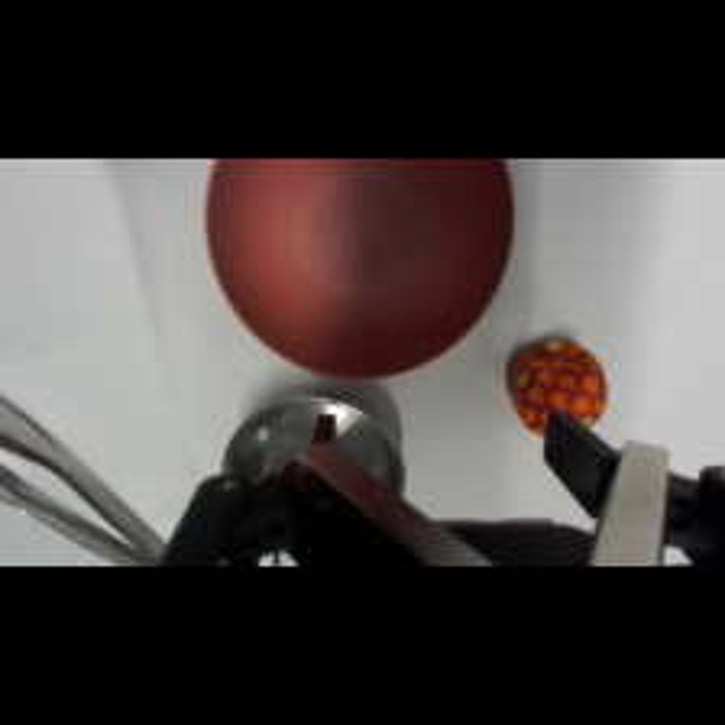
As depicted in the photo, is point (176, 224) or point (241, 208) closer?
point (241, 208)

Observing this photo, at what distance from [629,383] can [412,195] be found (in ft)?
0.73

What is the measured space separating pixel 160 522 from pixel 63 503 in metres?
0.09

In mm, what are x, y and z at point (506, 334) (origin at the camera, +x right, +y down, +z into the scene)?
(108, -25, 298)

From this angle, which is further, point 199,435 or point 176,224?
point 199,435

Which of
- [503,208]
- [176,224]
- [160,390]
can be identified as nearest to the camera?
[503,208]

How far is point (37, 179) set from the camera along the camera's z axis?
26.9 centimetres

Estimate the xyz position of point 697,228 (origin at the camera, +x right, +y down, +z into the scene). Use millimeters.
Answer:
(233, -98, 274)

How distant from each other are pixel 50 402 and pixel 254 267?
0.22 metres

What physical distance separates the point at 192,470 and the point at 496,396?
26.4 centimetres

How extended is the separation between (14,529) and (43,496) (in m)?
0.05

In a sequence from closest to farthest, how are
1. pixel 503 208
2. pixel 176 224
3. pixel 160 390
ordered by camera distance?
pixel 503 208
pixel 176 224
pixel 160 390

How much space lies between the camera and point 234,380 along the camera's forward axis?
31.2 centimetres

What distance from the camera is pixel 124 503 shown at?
349 millimetres

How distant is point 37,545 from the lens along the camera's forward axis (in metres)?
0.36

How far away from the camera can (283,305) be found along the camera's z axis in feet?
0.87

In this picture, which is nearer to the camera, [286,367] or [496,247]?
[496,247]

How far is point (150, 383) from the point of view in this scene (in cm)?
31.4

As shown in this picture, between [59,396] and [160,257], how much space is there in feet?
0.48

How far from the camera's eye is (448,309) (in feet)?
0.84

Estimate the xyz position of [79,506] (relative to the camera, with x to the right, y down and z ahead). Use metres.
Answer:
(-0.253, 0.124, 0.347)

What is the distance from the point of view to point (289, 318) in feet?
0.86

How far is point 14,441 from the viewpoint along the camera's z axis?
0.32m
